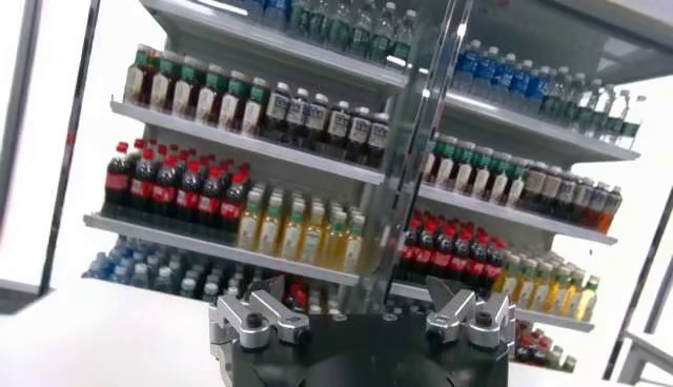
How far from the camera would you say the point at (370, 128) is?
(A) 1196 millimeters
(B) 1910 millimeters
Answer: A
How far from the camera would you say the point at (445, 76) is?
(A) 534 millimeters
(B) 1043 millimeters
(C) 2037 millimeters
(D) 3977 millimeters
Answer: B
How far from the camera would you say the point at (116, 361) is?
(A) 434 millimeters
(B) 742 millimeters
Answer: A
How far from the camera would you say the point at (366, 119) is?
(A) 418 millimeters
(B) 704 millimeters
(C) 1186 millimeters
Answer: C
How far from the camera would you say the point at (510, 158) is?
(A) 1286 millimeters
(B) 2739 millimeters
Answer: A
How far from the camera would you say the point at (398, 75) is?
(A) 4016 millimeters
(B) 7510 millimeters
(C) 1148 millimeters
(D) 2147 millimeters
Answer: C
